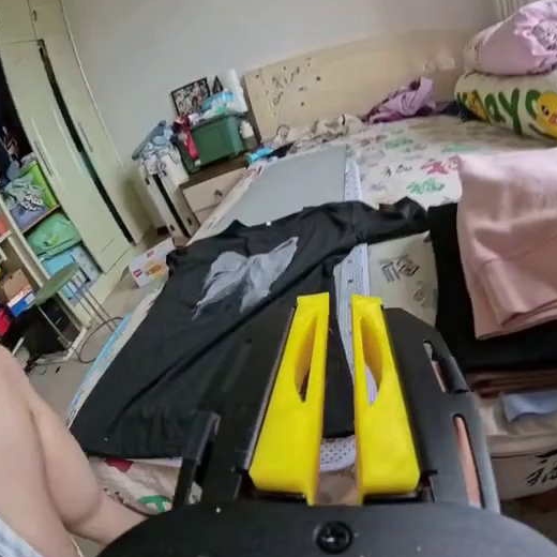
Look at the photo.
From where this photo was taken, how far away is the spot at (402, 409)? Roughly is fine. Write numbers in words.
seven centimetres
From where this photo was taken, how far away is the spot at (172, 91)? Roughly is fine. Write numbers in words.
two hundred twenty-eight centimetres
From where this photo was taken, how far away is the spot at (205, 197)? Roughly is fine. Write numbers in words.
two hundred ten centimetres
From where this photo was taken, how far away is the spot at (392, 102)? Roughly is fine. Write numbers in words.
one hundred seventy-seven centimetres
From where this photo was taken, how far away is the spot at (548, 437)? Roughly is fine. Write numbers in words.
twenty-one centimetres
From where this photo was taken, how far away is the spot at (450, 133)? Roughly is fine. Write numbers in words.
one hundred nineteen centimetres
